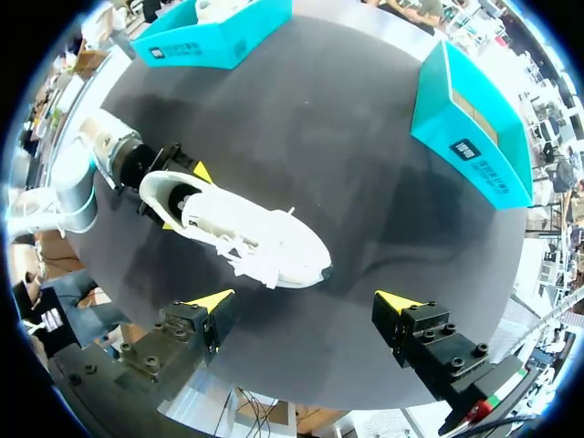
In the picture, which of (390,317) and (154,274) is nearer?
(390,317)

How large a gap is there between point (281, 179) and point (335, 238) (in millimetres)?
131

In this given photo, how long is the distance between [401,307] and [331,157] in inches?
11.02

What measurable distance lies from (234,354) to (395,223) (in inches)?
15.61

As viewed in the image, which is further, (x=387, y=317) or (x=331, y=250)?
(x=331, y=250)

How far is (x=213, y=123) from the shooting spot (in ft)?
0.989

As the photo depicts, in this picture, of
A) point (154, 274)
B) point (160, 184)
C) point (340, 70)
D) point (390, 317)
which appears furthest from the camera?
point (340, 70)

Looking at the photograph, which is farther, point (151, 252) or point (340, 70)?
point (340, 70)

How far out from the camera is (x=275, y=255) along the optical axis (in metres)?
0.235

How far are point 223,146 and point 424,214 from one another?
39.8 cm

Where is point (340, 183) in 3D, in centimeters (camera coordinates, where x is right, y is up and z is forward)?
(6.0, 6.8, 31.2)

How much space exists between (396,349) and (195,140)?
40.6cm

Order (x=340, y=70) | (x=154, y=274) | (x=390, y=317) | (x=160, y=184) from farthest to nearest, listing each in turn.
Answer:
(x=340, y=70) > (x=154, y=274) > (x=160, y=184) > (x=390, y=317)

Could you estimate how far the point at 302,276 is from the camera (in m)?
0.247

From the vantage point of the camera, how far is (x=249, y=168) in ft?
0.999

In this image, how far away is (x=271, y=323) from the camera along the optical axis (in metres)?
0.301

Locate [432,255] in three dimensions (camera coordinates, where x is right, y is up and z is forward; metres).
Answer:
(0.254, -0.061, 0.321)

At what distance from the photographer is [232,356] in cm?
29.4

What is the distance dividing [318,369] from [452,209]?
0.434 metres

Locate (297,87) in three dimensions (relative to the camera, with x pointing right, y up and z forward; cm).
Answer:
(-1.4, 27.4, 31.2)

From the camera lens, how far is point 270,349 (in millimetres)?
299

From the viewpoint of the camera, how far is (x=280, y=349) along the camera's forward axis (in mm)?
301

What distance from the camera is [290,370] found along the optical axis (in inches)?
11.82
